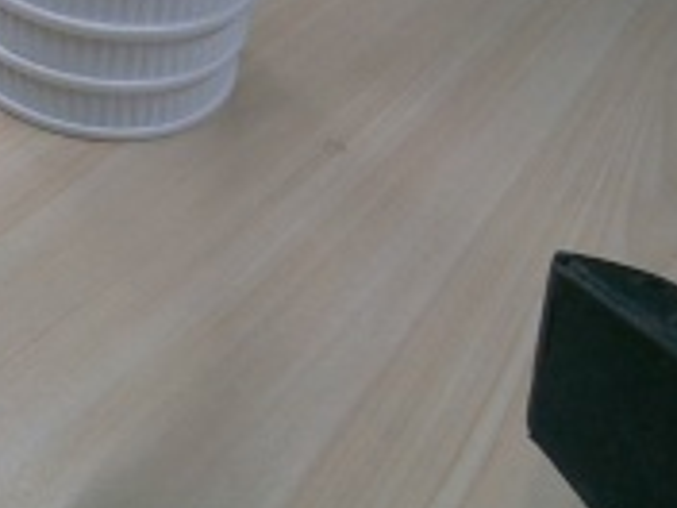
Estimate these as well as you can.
the depth at the spot at pixel (59, 225)?
1: 25.8 centimetres 2: 12.8 centimetres 3: 18.1 centimetres
Answer: 3: 18.1 centimetres
Could you check which is nearer to the camera, the spot at pixel (182, 13) or the spot at pixel (282, 479)?
1: the spot at pixel (182, 13) 2: the spot at pixel (282, 479)
Answer: 2: the spot at pixel (282, 479)
Find the distance between the spot at pixel (448, 363) and the camera.
1: 34.9 centimetres 2: 10.4 centimetres 3: 19.1 centimetres
Answer: 3: 19.1 centimetres
